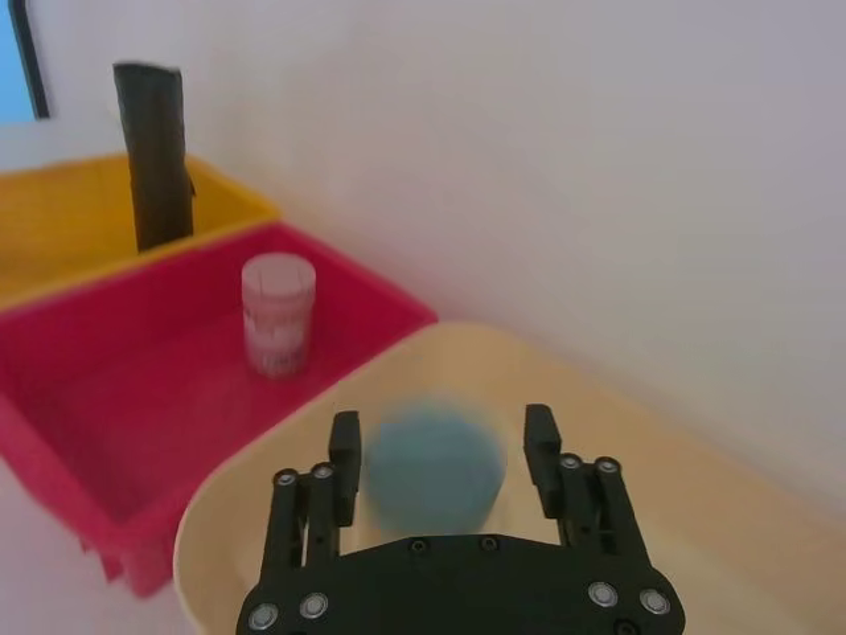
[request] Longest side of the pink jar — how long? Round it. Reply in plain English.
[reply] The overall length of the pink jar works out to 9 cm.
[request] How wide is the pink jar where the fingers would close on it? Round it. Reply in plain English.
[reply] The pink jar is roughly 4 cm across.
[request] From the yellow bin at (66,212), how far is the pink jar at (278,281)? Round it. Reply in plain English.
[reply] The 3D distance between the yellow bin at (66,212) and the pink jar at (278,281) comes to 26 cm.
